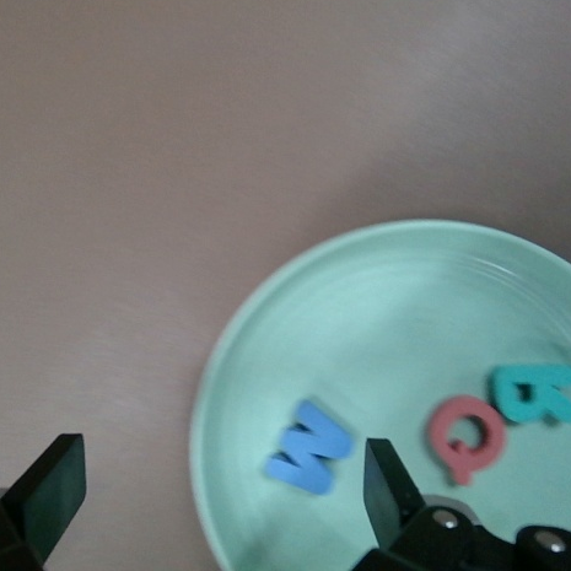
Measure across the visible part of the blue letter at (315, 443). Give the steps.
Physical span ≈ 3.5 cm
Edge pixels: (293, 484), (330, 419)
Span in the image = sqrt((330 - 293)^2 + (484 - 419)^2) = 75 px
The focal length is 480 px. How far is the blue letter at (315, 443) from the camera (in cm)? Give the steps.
Depth = focal length * physical span / span in the image = 480 * 3.5 / 75 = 22.4 cm
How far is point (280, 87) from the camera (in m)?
0.237
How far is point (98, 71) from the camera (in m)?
0.246
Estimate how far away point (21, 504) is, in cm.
11.4
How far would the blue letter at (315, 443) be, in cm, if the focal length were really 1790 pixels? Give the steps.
Depth = focal length * physical span / span in the image = 1790 * 3.5 / 75 = 83.5 cm
